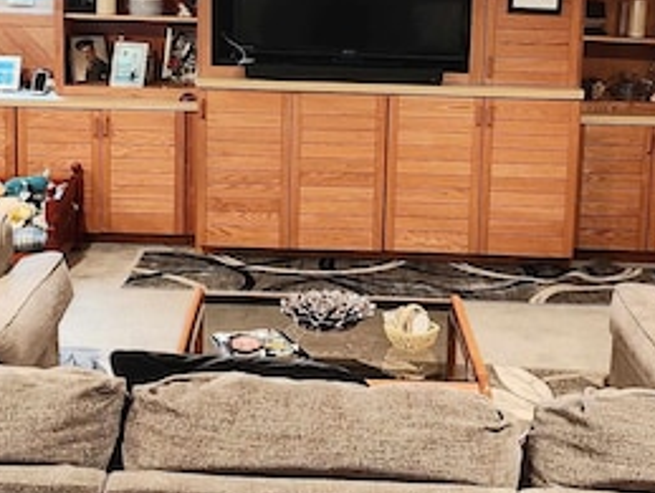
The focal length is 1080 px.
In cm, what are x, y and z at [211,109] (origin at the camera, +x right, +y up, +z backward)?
(-57, 68, -530)

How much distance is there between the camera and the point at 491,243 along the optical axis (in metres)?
5.46

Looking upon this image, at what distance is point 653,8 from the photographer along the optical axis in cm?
561

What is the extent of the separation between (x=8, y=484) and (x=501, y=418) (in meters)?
0.81

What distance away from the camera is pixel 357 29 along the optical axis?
5380mm

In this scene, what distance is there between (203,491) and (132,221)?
12.9 ft

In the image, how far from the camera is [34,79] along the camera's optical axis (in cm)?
573

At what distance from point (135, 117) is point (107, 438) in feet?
12.3

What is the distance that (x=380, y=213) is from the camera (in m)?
5.43

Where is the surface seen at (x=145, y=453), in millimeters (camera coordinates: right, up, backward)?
(-303, -339, -1863)

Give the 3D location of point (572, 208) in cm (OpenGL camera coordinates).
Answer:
(121, 19, -539)

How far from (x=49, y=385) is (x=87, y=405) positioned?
8 centimetres

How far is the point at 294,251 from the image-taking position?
555cm

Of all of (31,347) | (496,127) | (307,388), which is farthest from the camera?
(496,127)

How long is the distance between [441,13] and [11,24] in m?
2.32

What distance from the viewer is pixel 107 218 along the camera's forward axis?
5.60m

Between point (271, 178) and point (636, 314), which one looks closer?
point (636, 314)

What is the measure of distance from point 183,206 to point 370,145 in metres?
1.02

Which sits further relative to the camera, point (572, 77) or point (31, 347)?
point (572, 77)

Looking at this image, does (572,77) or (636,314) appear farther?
(572,77)

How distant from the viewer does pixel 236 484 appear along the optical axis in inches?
71.2

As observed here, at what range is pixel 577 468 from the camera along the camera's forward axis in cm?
185

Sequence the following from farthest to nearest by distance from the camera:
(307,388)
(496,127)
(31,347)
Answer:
(496,127), (31,347), (307,388)
